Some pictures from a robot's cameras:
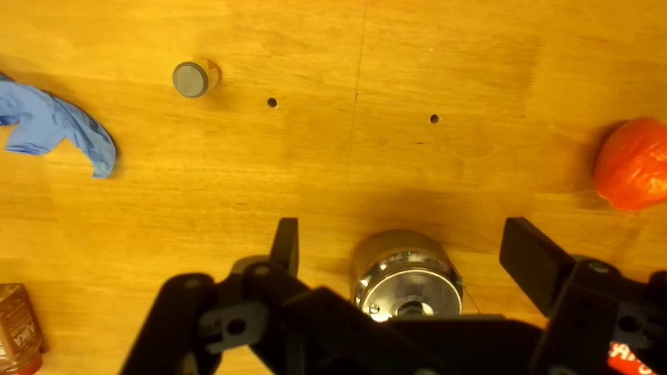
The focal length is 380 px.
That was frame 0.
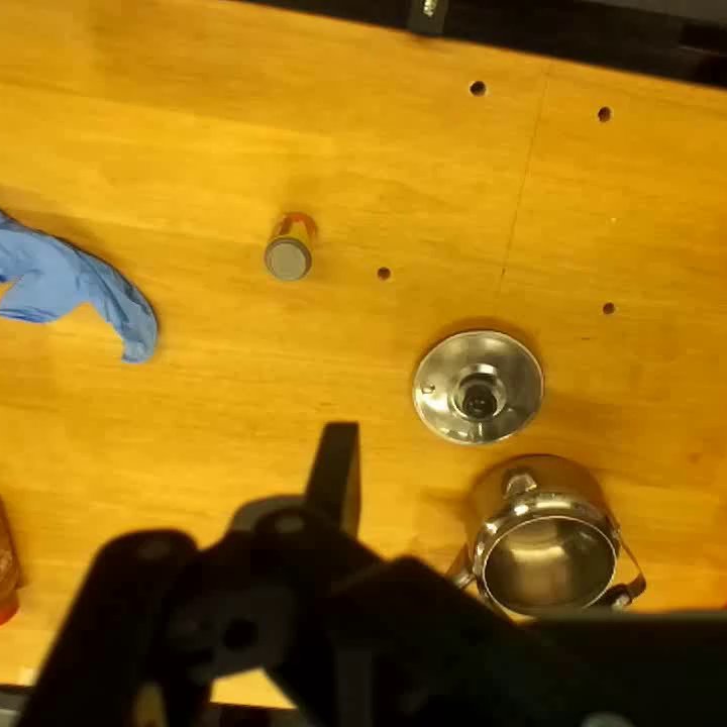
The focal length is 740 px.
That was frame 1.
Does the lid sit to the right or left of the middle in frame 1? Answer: right
